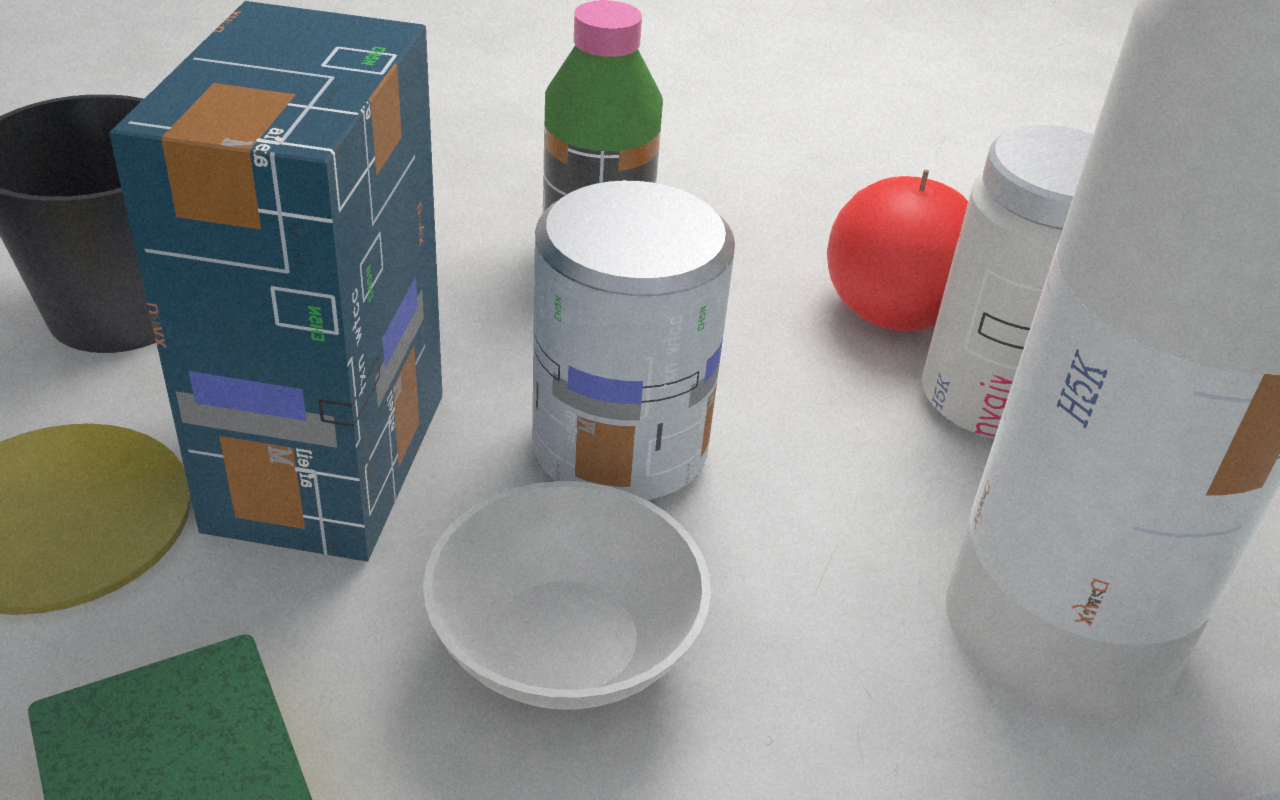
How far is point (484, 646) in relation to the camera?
1.466 feet

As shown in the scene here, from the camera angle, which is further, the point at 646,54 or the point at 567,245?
the point at 646,54

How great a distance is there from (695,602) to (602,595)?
0.148 feet

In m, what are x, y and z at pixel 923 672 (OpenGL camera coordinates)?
(0.102, -0.098, -0.460)

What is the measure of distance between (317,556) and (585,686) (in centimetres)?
11.8

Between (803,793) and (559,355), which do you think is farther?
(559,355)

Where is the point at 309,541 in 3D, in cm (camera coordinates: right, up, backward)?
(-12.4, -5.3, -48.0)

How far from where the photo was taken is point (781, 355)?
1.961 feet

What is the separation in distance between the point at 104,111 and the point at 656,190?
0.262 m

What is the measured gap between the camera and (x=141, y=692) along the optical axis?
1.311 feet

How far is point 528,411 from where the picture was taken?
1.822 feet

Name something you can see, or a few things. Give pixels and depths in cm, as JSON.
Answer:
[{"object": "box", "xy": [291, 269], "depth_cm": 40.0}, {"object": "can", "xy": [628, 335], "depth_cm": 45.6}]

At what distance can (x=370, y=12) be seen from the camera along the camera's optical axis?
0.858 metres

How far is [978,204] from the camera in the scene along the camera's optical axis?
509mm

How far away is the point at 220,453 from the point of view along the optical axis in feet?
1.502

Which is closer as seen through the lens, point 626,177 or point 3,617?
point 3,617

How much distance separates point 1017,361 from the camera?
20.71 inches

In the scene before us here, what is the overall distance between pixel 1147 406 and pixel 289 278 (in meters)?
0.261
